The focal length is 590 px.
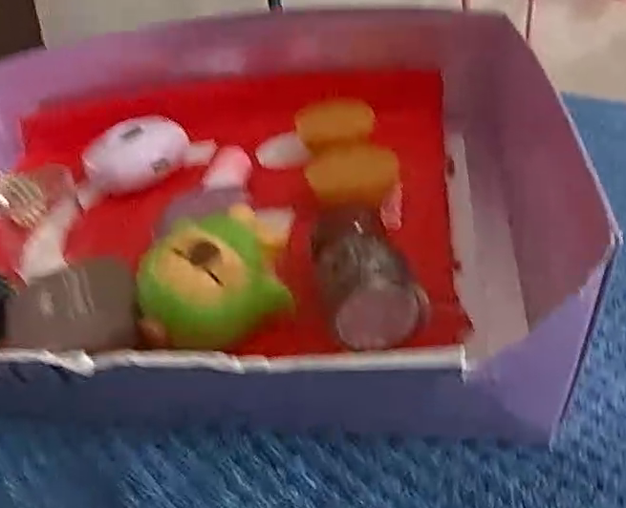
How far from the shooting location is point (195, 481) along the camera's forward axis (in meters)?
0.14

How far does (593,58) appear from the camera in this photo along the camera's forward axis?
1.25 meters

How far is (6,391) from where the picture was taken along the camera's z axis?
0.15 meters

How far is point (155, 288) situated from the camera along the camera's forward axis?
17.1 centimetres

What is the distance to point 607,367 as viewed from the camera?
0.543 feet

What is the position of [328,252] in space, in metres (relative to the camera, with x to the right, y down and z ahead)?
(0.005, 0.000, 0.185)

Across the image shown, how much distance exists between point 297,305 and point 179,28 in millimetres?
200

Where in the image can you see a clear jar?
[368,276]

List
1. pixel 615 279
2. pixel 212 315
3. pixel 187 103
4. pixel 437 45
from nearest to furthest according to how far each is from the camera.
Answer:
pixel 212 315
pixel 615 279
pixel 437 45
pixel 187 103

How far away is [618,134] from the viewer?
1.056 feet

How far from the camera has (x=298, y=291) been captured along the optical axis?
0.20 meters

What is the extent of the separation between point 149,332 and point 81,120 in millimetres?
217

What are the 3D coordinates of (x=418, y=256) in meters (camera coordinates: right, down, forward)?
(0.039, 0.000, 0.216)

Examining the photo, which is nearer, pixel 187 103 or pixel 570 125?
pixel 570 125

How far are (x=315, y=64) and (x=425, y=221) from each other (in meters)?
0.13

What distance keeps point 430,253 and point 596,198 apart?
100 mm

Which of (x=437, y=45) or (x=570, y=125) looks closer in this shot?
(x=570, y=125)

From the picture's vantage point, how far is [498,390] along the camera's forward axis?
0.416 feet
